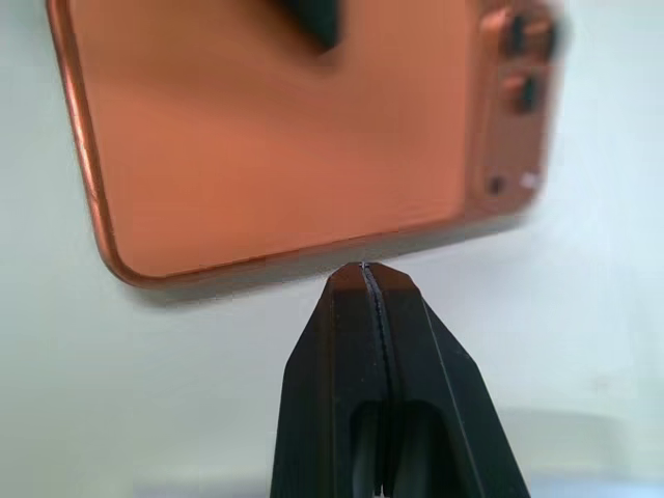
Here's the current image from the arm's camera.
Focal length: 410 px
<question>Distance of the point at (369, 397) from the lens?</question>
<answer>58 millimetres.</answer>
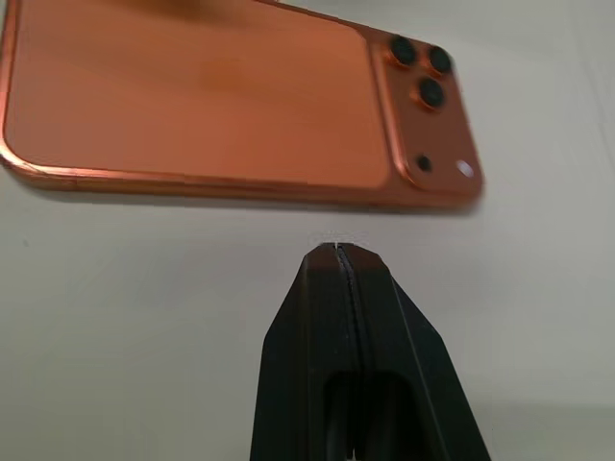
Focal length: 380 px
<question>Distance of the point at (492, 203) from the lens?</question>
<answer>175 millimetres.</answer>
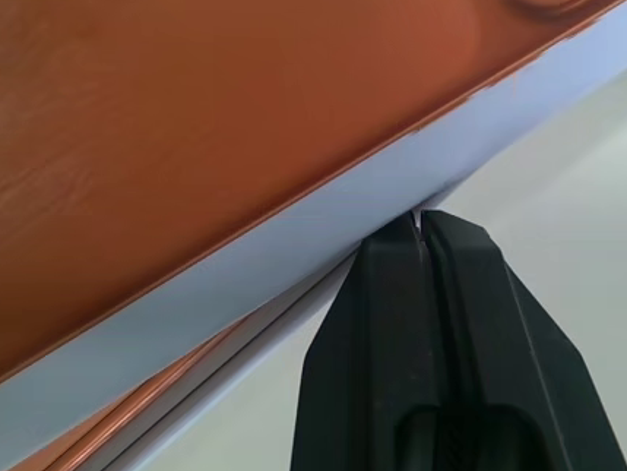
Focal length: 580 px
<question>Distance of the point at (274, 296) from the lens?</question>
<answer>85 millimetres.</answer>
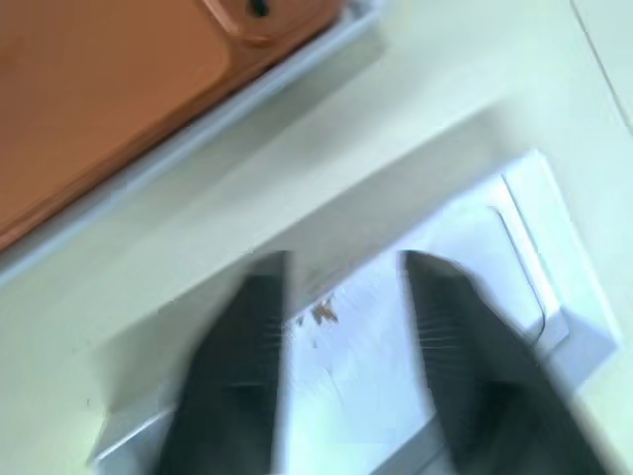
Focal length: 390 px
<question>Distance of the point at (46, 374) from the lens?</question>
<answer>123 millimetres.</answer>
